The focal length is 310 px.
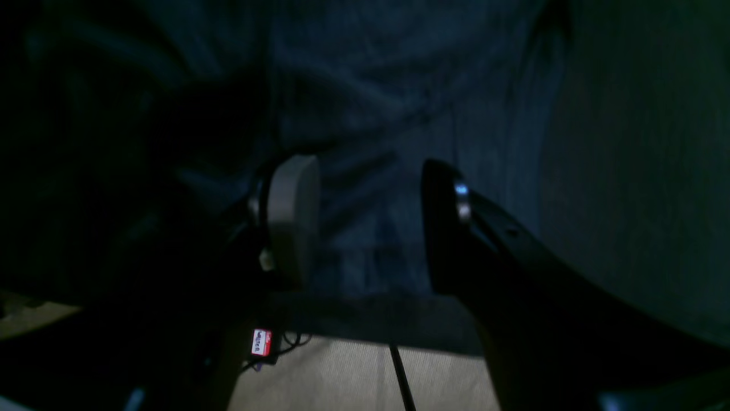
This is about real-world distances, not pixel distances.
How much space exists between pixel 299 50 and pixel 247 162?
6.8cm

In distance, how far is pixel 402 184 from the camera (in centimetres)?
18.5

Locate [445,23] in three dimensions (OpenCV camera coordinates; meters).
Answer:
(0.045, -0.103, 0.176)

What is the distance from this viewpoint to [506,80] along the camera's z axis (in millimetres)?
184

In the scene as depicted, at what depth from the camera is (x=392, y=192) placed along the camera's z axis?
0.608 feet

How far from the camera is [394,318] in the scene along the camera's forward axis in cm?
19.8

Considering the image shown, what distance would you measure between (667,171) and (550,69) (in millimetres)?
106

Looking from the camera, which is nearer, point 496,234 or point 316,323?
point 496,234

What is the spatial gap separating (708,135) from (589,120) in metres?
0.088

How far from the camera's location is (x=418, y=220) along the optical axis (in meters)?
0.189

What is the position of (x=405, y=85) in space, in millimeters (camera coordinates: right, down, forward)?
(22, -68, 178)

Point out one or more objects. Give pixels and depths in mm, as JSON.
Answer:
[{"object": "bluish shirt fabric", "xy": [370, 85], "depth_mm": 177}]

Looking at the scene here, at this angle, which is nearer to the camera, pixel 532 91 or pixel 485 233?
pixel 485 233

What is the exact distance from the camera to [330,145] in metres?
0.179

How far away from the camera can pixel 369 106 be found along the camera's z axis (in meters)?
0.178

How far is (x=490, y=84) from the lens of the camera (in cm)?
18.3

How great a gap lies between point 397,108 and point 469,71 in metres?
0.048
